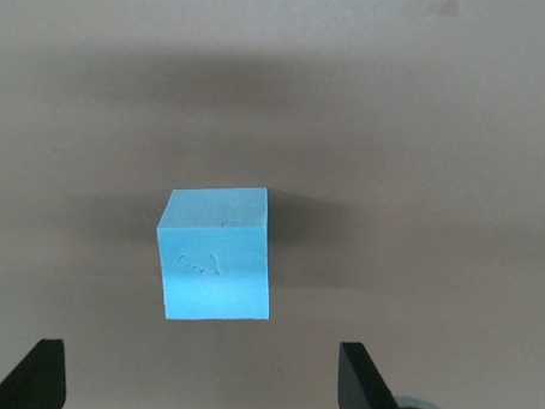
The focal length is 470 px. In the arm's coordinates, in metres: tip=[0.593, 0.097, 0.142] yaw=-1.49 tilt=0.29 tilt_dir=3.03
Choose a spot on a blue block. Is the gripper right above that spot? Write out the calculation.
Blue block: at (217, 254)
Spot straight below the gripper: (221, 238)
Offset right in the picture ≈ -0.003 m
Offset up in the picture ≈ -0.009 m
Picture right, in the arm's axes = (cos(yaw), sin(yaw)) = (cos(-1.49), sin(-1.49)) = (0.081, -0.997)
Picture up, in the arm's axes = (-sin(yaw), cos(yaw)) = (0.997, 0.081)
Move = offset right · picture right + offset up · picture up = -0.003 · (0.081, -0.997) + (-0.009) · (0.997, 0.081) = (-0.009, 0.002) m
Goal = tip + move = (0.593, 0.097) + (-0.009, 0.002) = (0.584, 0.099) m
Distance to move = √((-0.009)² + 0.002²) = 0.009 m
Lined up (within 0.02 m)? 0.009 < 0.02, so yes
